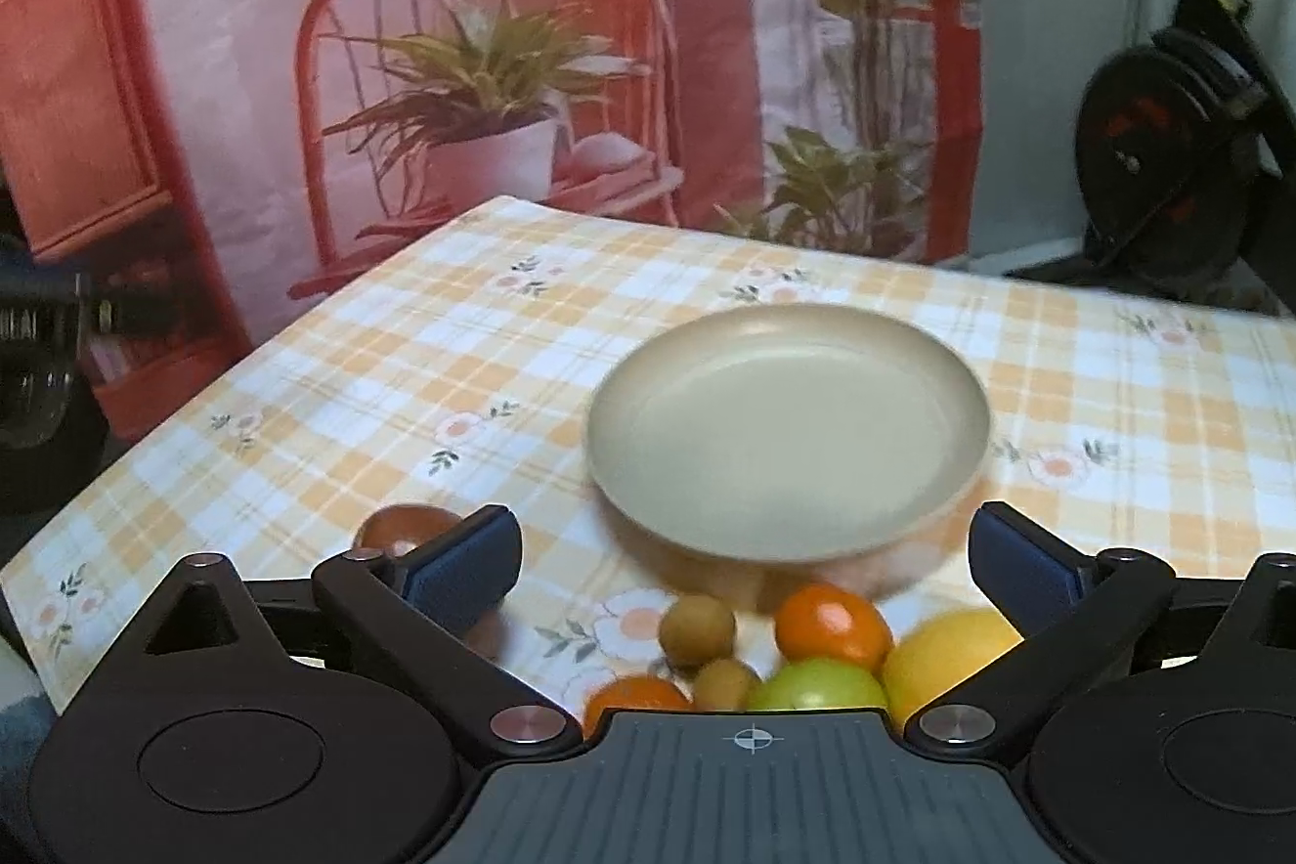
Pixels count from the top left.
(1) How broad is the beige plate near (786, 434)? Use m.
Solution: 0.194 m
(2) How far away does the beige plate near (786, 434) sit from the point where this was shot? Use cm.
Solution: 36.8 cm
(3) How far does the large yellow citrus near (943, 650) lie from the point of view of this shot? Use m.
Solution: 0.204 m
